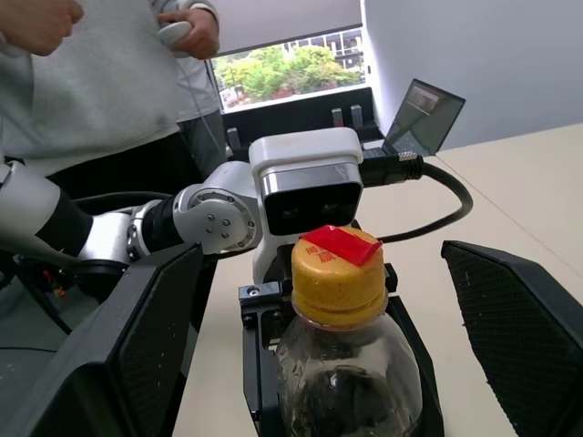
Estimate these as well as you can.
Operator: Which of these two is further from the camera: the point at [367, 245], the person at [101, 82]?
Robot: That's the person at [101, 82].
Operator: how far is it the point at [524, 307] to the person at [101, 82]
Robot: Approximately 66.6 cm.
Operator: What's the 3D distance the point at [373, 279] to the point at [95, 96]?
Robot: Around 62.8 cm.
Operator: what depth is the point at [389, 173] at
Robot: That's 17.3 cm.
